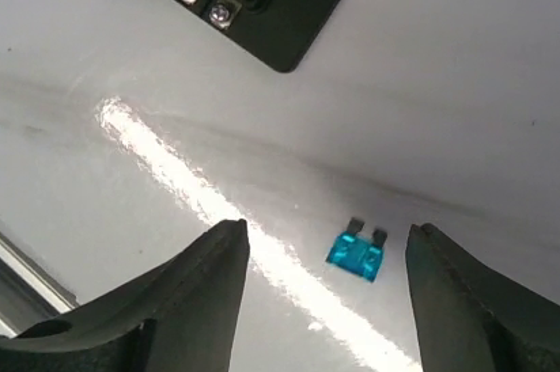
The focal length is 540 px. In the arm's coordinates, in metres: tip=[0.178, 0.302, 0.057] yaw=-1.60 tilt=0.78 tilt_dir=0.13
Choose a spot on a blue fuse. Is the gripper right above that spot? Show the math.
Blue fuse: pixel (356, 251)
Spot straight below the gripper: (341, 205)
Gap right in the picture ≈ 0.005 m
Gap up in the picture ≈ -0.016 m
Picture right, in the arm's axes = (cos(yaw), sin(yaw)) = (cos(-1.60), sin(-1.60)) = (-0.029, -1.000)
Picture up, in the arm's axes = (-sin(yaw), cos(yaw)) = (1.000, -0.029)
Move = gap right × picture right + gap up × picture up = 0.005 × (-0.029, -1.000) + (-0.016) × (1.000, -0.029) = (-0.016, -0.005) m
Goal = tip + move = (0.178, 0.302) + (-0.016, -0.005) = (0.162, 0.297) m
Length of the move = √((-0.016)² + (-0.005)²) = 0.017 m
Lined up (within 0.02 m)? 0.017 < 0.02, so yes
